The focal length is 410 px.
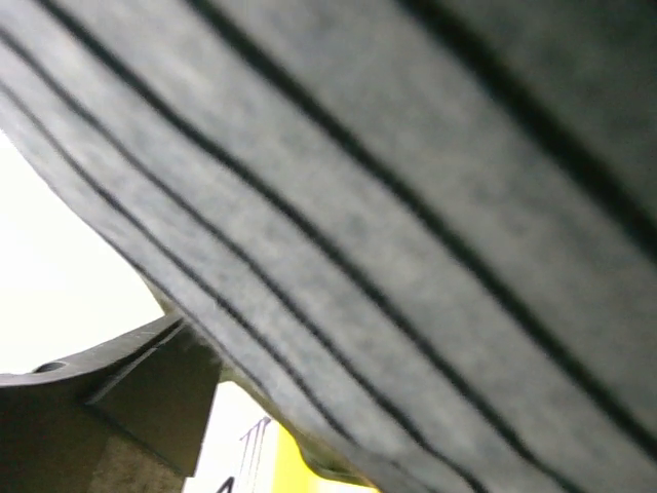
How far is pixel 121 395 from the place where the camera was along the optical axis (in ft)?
0.240

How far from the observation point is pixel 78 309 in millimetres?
731

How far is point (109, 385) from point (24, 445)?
15 mm

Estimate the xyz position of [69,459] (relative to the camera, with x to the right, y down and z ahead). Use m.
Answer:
(-0.042, 0.034, 0.063)

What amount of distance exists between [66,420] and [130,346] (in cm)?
3.0

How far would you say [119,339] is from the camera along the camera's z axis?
9.3cm

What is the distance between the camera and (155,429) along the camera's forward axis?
0.086 metres

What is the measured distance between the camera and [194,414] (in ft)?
0.357

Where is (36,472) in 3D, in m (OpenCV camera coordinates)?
(-0.043, 0.033, 0.058)

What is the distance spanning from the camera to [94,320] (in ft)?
2.421

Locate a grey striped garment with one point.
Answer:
(411,205)

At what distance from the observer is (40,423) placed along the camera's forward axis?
0.055 m

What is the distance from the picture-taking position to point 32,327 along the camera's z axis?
0.735 m
